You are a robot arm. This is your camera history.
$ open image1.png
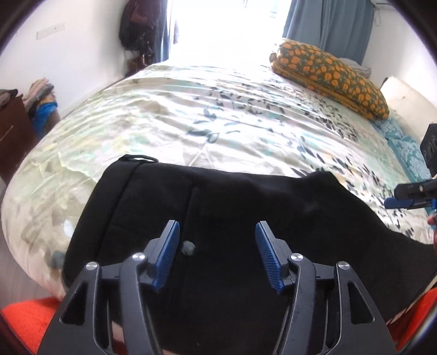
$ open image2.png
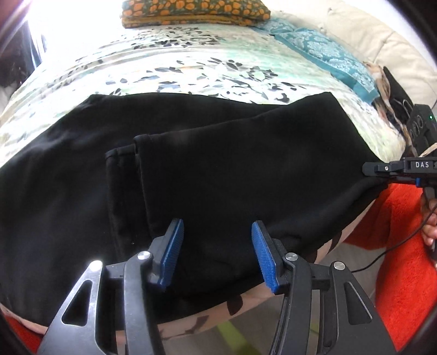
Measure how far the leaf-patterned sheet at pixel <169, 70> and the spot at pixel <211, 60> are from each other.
12.2 cm
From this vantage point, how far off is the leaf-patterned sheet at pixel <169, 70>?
26.7 cm
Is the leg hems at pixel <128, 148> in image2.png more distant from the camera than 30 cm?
nope
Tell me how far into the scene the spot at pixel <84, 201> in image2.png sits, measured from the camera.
10.9 cm
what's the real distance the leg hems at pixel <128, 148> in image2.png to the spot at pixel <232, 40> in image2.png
67.9 cm
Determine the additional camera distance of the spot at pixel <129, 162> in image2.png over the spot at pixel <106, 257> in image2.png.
3.0 cm
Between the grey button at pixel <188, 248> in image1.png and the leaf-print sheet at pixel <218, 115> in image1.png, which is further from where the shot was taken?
the leaf-print sheet
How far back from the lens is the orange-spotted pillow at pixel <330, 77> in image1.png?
68.7 cm
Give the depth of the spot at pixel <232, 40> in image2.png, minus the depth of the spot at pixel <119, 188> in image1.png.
36.5 cm
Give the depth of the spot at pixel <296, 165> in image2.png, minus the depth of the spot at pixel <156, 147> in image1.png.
-11.0 cm
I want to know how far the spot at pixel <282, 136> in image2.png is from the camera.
16.8 cm
